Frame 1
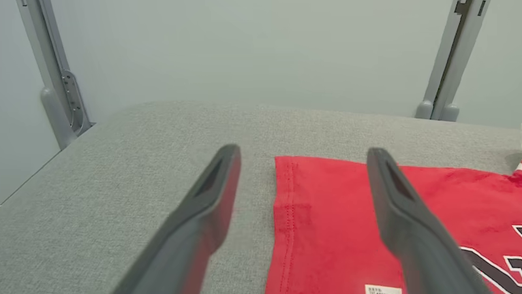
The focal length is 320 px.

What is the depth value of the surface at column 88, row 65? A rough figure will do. Looks like 0.92 m.
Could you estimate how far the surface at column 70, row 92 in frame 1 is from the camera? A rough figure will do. Its depth is about 0.96 m.
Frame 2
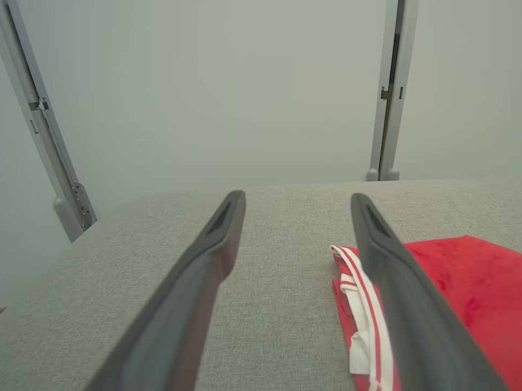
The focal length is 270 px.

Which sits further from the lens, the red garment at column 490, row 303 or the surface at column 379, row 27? Farther: the surface at column 379, row 27
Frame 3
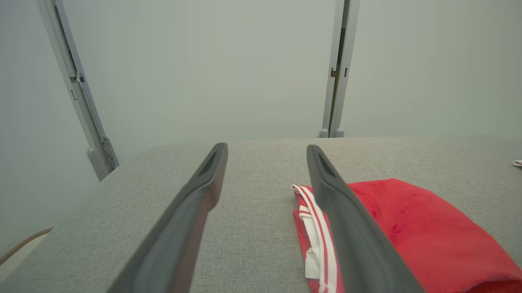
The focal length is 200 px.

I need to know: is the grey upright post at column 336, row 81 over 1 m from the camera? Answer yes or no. no
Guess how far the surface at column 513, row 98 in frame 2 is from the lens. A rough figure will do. It's about 0.72 m away.
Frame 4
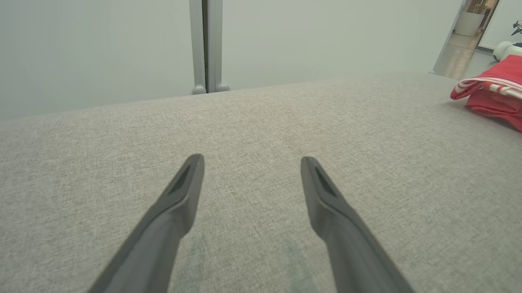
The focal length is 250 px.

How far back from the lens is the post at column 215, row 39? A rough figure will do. Somewhere near 0.64 m.
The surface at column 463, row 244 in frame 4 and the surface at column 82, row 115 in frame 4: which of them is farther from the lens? That's the surface at column 82, row 115 in frame 4.
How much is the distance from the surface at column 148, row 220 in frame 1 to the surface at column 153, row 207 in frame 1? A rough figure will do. Close to 0.02 m.
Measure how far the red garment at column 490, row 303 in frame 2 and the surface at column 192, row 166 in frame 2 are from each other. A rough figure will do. ~0.84 m
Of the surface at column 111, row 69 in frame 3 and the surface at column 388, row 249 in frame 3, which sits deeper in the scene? The surface at column 111, row 69 in frame 3 is the farther one.
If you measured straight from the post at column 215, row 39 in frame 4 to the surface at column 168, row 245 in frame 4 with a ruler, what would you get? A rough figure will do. About 0.66 m.
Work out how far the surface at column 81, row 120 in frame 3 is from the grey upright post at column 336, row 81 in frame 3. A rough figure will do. I get 1.01 m.
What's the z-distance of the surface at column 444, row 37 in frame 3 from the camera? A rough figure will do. The depth is 0.75 m.
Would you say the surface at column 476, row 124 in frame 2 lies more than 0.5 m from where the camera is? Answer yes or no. yes
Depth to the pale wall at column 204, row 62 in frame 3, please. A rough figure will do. The depth is 0.77 m.
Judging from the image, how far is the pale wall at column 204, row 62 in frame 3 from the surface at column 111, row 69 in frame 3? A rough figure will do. Straight line: 0.37 m.
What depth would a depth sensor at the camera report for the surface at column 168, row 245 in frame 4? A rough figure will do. Looks like 0.07 m.
